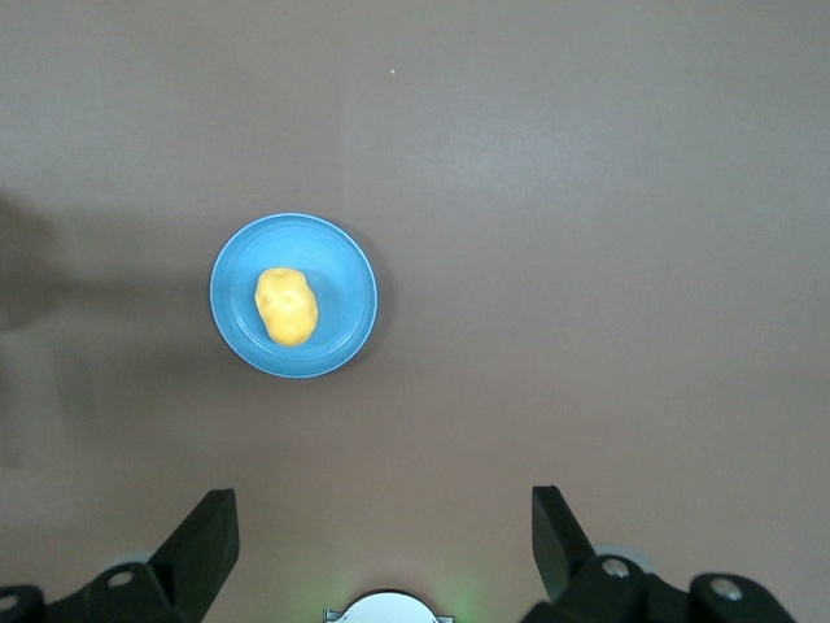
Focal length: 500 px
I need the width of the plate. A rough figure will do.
20 cm

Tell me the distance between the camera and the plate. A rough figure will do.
60 cm

